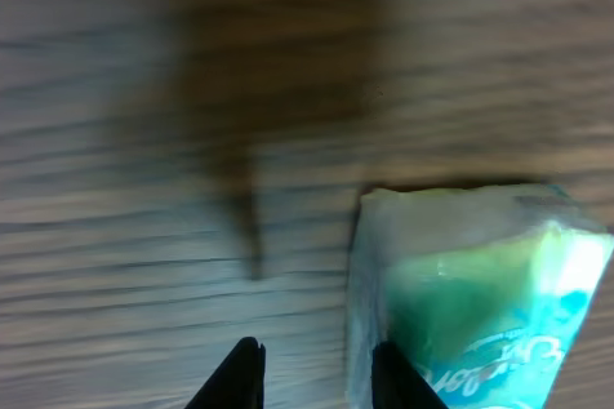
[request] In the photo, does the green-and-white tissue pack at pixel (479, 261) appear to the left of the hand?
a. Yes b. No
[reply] b
